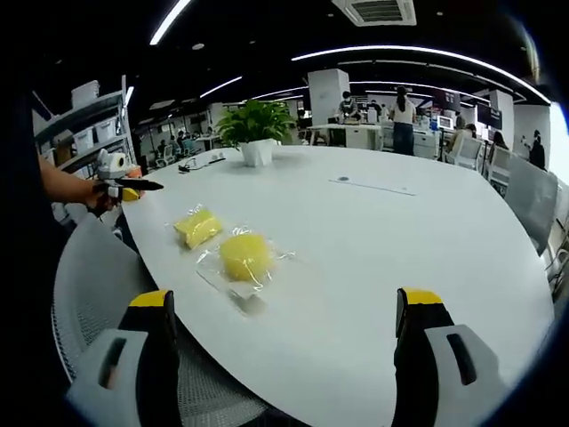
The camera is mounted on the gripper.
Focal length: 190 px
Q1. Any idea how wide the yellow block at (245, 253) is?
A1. 7.2 cm.

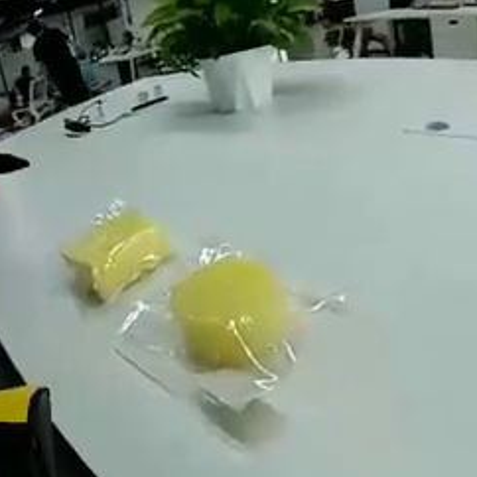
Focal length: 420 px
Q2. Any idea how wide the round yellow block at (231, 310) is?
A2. 7.9 cm.

